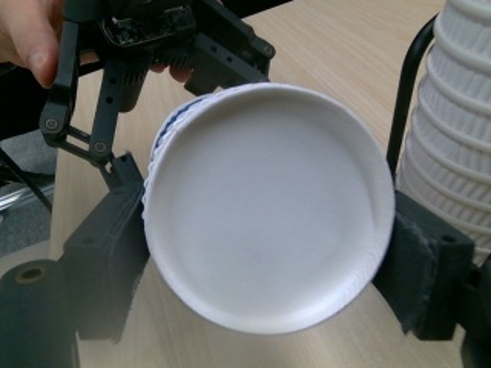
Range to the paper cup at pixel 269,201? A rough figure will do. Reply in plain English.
The z-distance from the camera to the paper cup at pixel 269,201 is 0.08 m.
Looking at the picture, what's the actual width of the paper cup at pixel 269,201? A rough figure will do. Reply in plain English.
From the image, the width of the paper cup at pixel 269,201 is estimated at 0.06 m.
